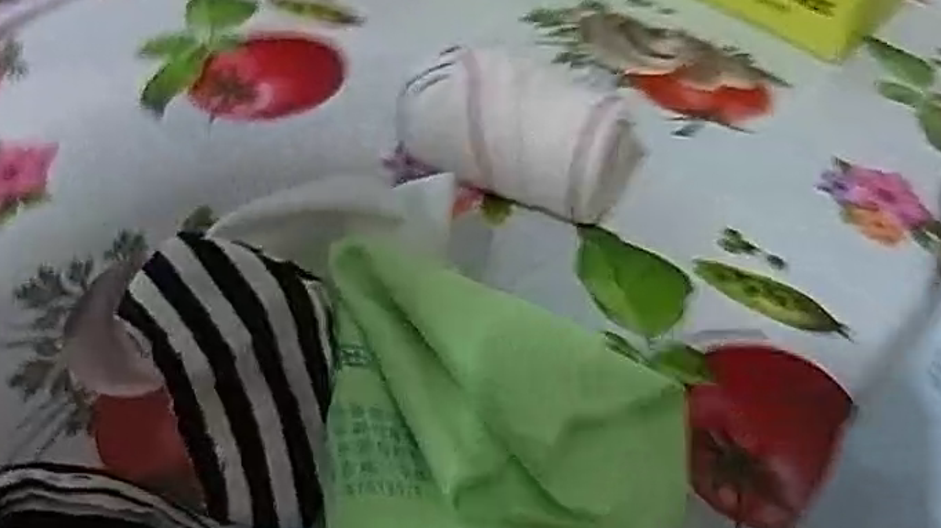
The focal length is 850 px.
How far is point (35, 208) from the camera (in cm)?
27.9
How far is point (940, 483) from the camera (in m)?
0.165
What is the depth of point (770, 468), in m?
0.231
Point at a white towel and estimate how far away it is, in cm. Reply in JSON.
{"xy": [502, 122], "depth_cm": 26.0}
